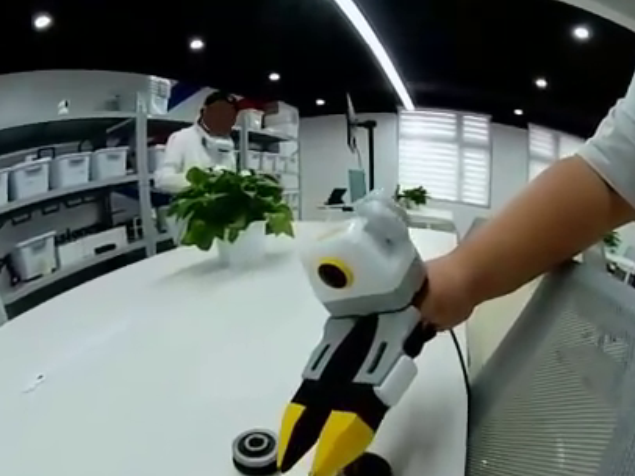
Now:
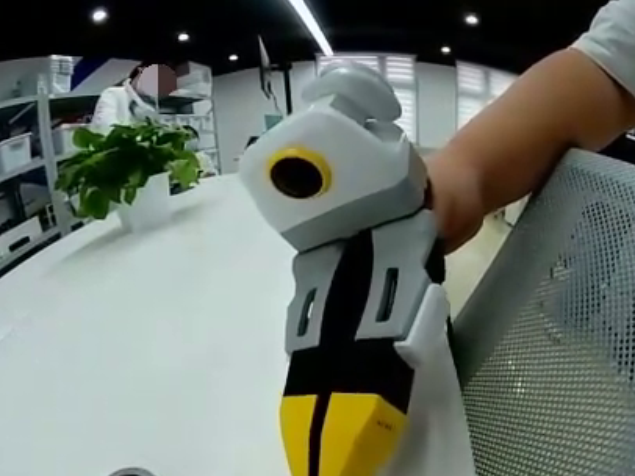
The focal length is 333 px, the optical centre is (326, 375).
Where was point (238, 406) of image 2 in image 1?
hidden
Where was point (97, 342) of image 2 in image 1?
[218, 353]
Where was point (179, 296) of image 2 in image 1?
[281, 333]
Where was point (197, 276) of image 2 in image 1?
[295, 319]
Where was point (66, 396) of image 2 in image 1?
[196, 386]
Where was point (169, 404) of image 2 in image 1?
[280, 402]
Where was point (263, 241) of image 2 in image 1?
hidden
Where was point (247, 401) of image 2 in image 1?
hidden
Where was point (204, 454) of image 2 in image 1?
hidden
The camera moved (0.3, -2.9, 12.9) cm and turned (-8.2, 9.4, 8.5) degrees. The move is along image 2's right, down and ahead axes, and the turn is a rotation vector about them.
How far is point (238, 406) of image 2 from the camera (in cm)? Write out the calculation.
In image 1: hidden, so can't triangulate
Depth ≈ 20.2 cm
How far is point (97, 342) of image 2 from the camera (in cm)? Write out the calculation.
In image 1: (218, 353)
Lens distortion: too large to triangulate
Depth ≈ 27.1 cm
